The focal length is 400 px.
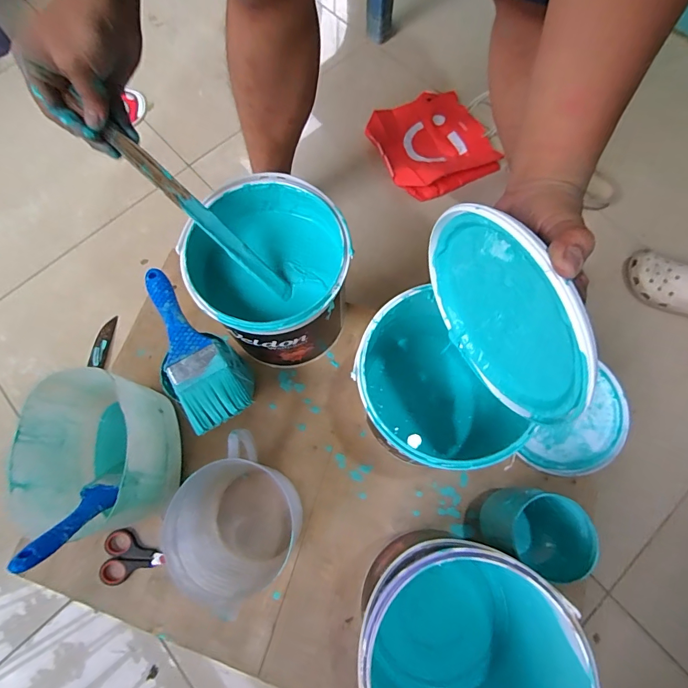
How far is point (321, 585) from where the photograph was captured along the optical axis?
0.490m

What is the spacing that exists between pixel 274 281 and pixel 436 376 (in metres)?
0.253

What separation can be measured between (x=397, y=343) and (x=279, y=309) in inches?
7.03

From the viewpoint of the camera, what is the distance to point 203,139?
1.033 meters

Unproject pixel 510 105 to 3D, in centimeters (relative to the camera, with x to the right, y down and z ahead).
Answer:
(25.2, -36.0, 60.5)

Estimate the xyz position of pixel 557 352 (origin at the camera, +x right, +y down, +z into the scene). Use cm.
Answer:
(14.0, 0.6, 26.5)

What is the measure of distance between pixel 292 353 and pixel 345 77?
0.852 m

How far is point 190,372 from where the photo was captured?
0.442 metres

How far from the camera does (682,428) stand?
0.761 m

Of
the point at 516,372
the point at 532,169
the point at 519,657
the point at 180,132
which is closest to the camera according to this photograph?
the point at 532,169

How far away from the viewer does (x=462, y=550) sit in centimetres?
34.7

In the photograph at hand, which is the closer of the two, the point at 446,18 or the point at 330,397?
the point at 330,397

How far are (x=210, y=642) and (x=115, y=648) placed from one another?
1107 millimetres

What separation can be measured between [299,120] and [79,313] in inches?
23.11

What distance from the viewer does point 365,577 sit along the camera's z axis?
49.2 centimetres

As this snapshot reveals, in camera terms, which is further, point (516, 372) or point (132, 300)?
point (132, 300)

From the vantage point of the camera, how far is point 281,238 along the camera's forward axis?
491 millimetres

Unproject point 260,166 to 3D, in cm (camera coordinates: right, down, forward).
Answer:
(-15.1, -32.3, 72.2)

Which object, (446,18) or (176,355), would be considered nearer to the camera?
(176,355)

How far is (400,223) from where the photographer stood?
0.911m

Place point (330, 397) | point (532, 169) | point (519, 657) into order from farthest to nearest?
point (330, 397), point (519, 657), point (532, 169)

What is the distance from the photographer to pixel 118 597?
1.606 feet

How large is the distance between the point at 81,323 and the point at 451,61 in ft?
3.452
